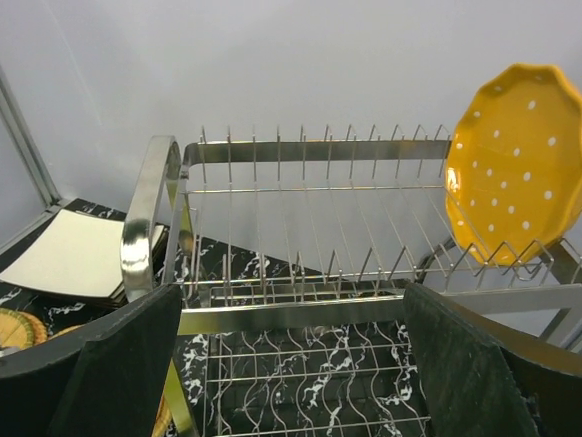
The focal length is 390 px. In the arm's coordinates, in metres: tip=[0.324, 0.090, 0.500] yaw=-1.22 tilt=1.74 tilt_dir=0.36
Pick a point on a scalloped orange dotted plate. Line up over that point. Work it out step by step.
Scalloped orange dotted plate: at (524, 152)
Spot straight below the gripper: below the image
Offset right in the image ≈ 0.223 m
Offset up in the image ≈ 0.235 m
Image right, in the arm's axes = (cos(yaw), sin(yaw)) = (cos(-1.22), sin(-1.22)) = (0.344, -0.939)
Image up, in the arm's axes = (-sin(yaw), cos(yaw)) = (0.939, 0.344)
Move = offset right × image right + offset up × image up = 0.223 × (0.344, -0.939) + 0.235 × (0.939, 0.344) = (0.297, -0.129) m
Target = tip + move = (0.324, 0.090) + (0.297, -0.129) = (0.621, -0.039) m
Length of the move = √(0.297² + (-0.129)²) = 0.324 m
Lined up before moving (within 0.02 m)? 0.324 ≥ 0.02, so no
